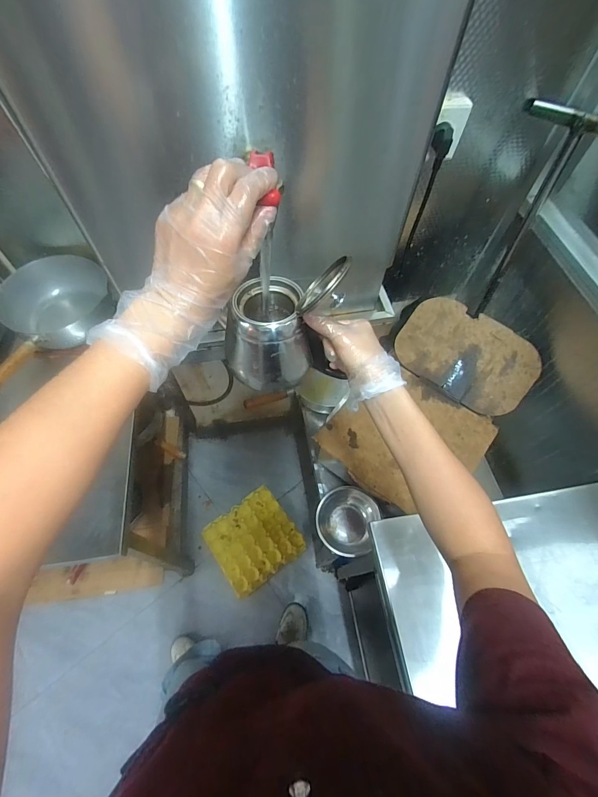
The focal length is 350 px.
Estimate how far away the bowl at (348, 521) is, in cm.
89.3
